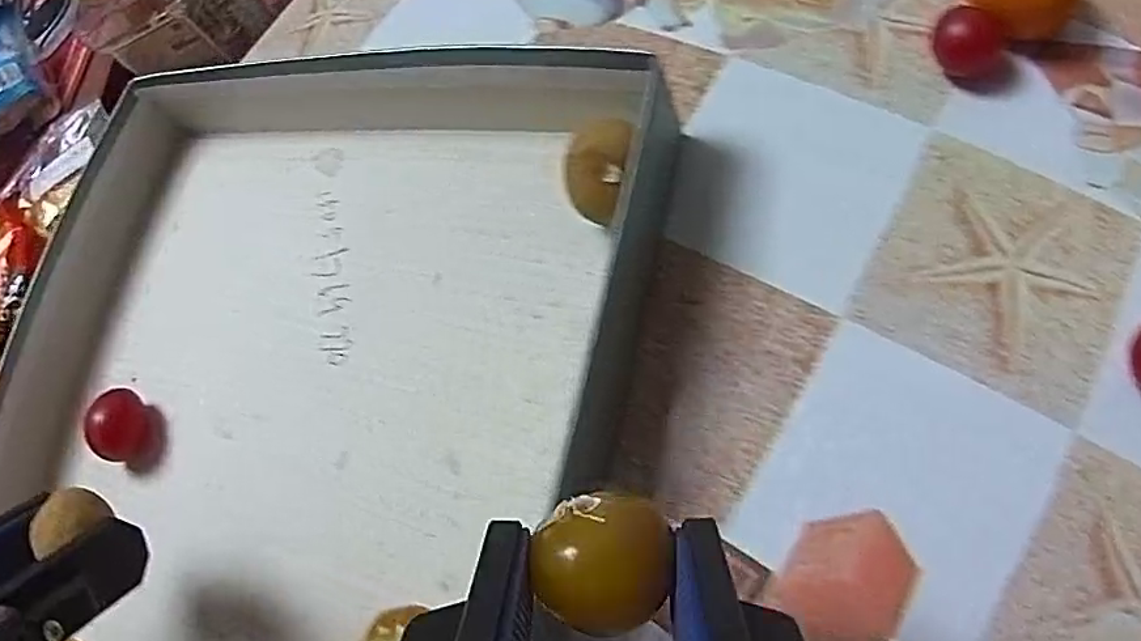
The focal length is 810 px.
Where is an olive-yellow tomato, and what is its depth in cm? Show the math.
Location: (601, 561)
Opposite edges: (601, 492), (601, 636)
Size in pixels = 636 − 492 = 144 px
Physical size ≈ 2.1 cm
Depth = focal length × physical size ÷ size in pixels = 810 × 2.1 ÷ 144 = 11.8 cm
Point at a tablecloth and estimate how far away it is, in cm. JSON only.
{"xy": [879, 186], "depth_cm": 20.3}
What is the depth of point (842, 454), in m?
0.182
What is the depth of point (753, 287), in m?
0.203
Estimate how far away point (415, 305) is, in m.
0.223
